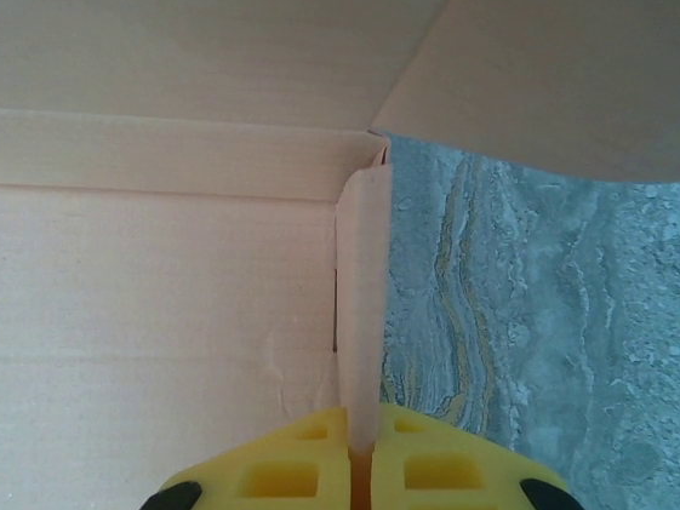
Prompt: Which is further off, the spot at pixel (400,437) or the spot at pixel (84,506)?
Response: The spot at pixel (84,506).

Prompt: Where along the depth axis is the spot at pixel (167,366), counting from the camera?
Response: Approx. 0.111 metres.

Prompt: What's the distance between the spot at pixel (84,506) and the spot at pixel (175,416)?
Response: Approx. 0.027 metres.

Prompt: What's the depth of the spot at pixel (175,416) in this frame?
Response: Approx. 0.110 metres.

